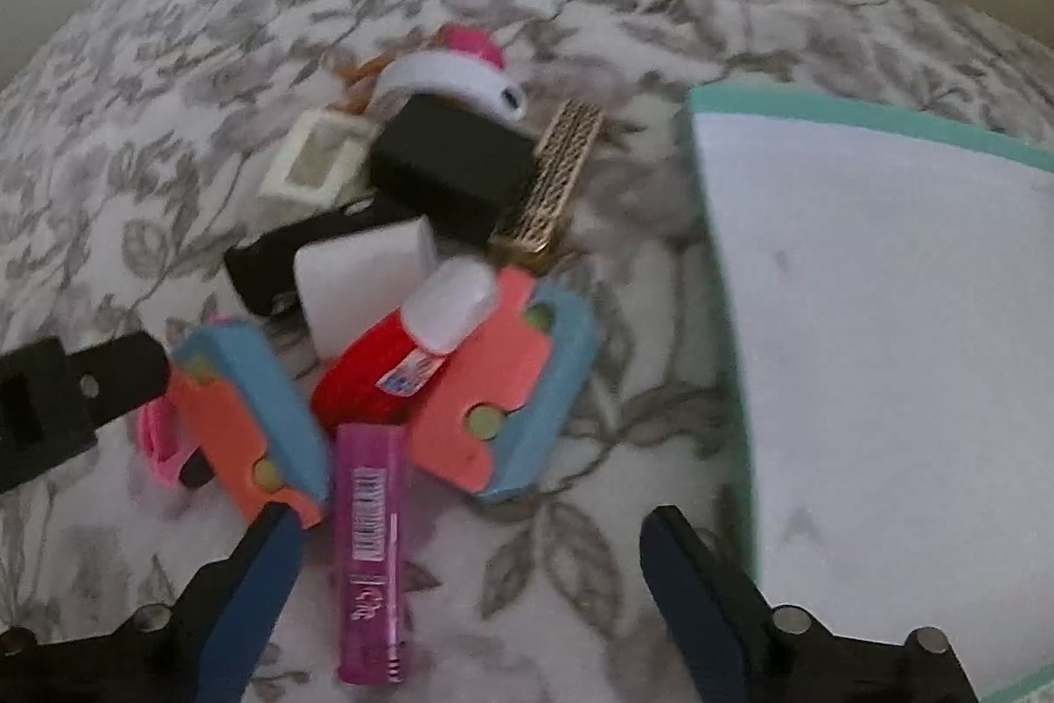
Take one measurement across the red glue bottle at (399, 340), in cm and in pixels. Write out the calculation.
Physical size ≈ 2.1 cm
Endpoints: (380, 321), (434, 375)
Apparent size = √((434 − 380)² + (375 − 321)²) = 76 px
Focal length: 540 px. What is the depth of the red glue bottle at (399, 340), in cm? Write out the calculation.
Depth = focal length × physical size ÷ apparent size = 540 × 2.1 ÷ 76 = 14.9 cm
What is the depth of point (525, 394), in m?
0.15
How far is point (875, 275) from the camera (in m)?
0.16
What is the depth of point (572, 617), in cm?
14.5
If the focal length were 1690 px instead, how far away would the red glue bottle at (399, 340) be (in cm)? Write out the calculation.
Depth = focal length × physical size ÷ apparent size = 1690 × 2.1 ÷ 76 = 46.7 cm
